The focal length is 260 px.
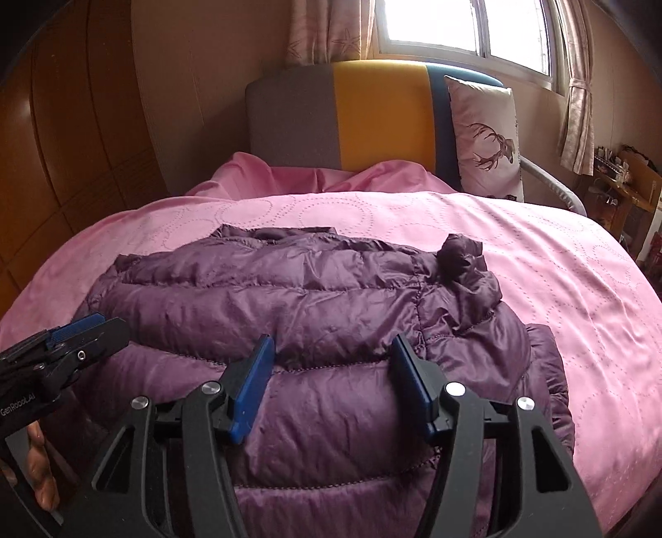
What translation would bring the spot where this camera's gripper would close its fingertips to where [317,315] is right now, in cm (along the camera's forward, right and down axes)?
(0.1, -0.8, -1.7)

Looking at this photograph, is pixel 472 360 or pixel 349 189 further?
pixel 349 189

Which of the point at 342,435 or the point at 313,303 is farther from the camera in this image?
the point at 313,303

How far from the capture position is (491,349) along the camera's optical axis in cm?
11.2

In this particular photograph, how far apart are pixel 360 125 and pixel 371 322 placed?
92.8cm

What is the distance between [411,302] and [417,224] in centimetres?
24.0

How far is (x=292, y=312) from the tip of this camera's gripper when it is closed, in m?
0.028

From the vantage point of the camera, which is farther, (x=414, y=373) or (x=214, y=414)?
(x=414, y=373)

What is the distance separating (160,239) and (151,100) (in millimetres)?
1333

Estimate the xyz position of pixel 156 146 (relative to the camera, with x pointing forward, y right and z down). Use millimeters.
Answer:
(1144, -1082, -813)

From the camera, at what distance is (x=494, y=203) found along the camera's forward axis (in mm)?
375

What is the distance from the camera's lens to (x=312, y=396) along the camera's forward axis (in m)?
0.099

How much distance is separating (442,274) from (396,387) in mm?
93

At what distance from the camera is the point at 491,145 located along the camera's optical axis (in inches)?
27.42

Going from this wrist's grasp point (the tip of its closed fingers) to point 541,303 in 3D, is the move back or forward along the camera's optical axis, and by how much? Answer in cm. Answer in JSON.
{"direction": "forward", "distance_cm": 8.6}

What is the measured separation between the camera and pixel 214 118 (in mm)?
1057

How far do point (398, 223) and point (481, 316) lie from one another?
0.245m

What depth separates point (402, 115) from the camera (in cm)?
79.6

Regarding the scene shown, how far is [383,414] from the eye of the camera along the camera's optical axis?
0.295 feet

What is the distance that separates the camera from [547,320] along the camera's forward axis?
0.197 m

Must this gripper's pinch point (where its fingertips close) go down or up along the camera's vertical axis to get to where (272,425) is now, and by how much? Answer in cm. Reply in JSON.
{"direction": "down", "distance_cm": 2.2}

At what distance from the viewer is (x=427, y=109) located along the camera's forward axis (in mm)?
771

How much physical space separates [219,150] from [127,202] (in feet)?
2.030

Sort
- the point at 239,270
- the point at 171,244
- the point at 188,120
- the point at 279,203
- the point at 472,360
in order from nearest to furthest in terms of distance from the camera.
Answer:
the point at 472,360 → the point at 239,270 → the point at 171,244 → the point at 279,203 → the point at 188,120

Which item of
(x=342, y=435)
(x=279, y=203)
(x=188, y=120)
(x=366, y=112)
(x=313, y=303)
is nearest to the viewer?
(x=342, y=435)

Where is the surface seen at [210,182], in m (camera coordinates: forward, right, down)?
(0.678, -0.367, -0.291)

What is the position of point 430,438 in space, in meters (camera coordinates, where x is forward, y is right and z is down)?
(0.061, 0.030, 0.048)
